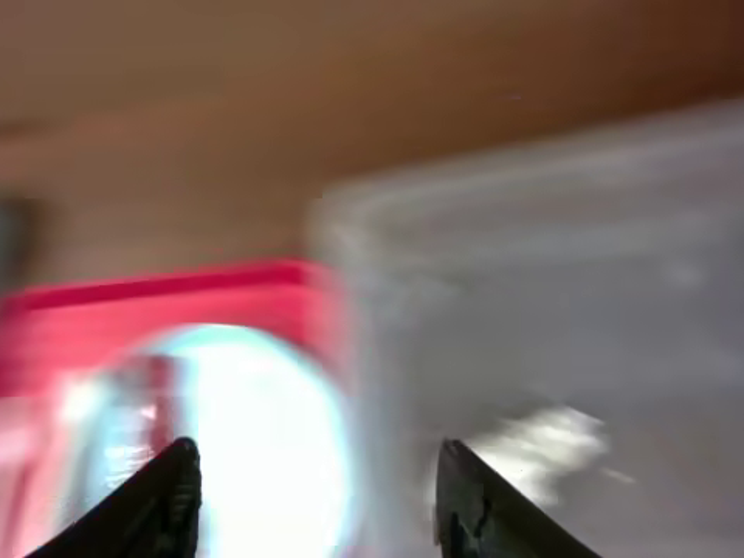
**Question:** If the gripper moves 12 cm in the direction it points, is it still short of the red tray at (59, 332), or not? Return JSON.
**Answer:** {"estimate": true}

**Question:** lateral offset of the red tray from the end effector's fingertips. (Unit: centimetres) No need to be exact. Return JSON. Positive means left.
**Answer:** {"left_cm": 20}

